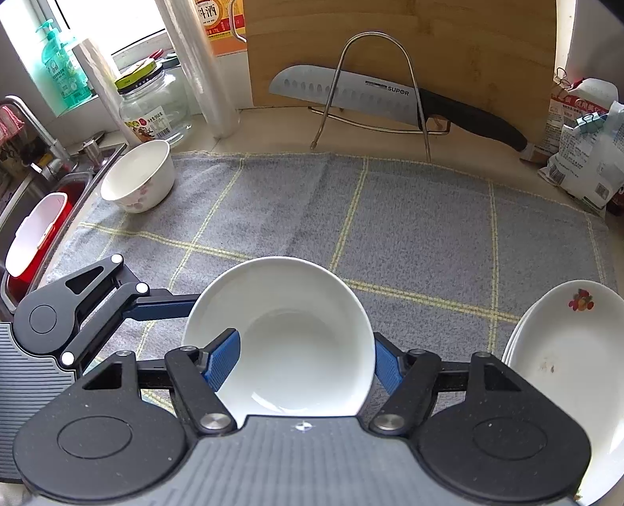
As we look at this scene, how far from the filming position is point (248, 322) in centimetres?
15.2

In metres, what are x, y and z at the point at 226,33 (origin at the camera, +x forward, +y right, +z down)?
(0.333, -0.122, -0.328)

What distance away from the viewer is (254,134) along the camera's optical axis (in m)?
0.398

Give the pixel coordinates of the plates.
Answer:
(567,376)

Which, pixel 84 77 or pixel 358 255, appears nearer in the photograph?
pixel 358 255

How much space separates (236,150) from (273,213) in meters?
0.142

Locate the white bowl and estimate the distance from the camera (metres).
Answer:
(281, 336), 0.151 metres

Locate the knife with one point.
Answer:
(353, 91)

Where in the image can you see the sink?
(20,202)

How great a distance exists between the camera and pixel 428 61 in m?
0.240

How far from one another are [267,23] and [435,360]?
359 mm

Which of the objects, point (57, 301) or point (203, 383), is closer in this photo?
point (203, 383)

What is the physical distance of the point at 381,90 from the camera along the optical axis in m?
0.271

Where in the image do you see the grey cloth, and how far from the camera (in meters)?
[392,218], 0.278 meters

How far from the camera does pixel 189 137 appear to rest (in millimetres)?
433

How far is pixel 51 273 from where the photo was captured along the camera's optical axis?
31.6cm

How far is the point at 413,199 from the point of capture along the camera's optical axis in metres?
0.287

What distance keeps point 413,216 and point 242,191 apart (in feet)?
0.627

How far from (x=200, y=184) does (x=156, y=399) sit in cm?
25.3

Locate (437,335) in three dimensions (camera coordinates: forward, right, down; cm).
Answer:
(21.1, 9.9, 6.4)

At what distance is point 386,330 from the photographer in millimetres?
221
